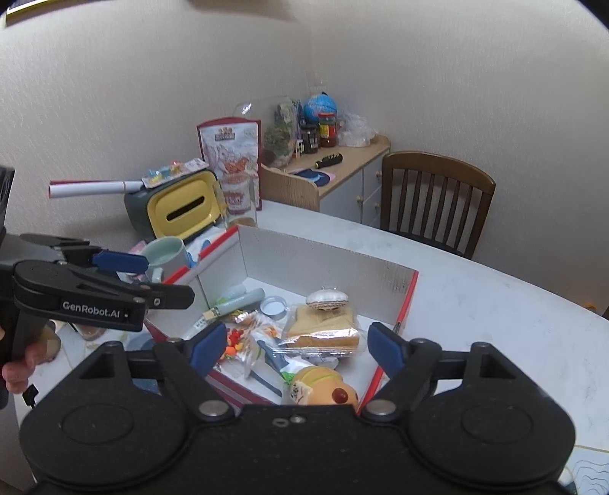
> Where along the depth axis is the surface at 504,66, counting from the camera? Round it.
61 cm
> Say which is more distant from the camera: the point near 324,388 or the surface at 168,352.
the point near 324,388
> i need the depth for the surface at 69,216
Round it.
48 cm
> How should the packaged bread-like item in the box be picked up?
Grip it gently by the sides so that it doesn't get squashed.
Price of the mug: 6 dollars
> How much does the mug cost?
The mug costs 6 dollars.
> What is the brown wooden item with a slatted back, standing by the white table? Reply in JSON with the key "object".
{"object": "chair"}
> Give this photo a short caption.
Robot gripper over a box of odds and ends
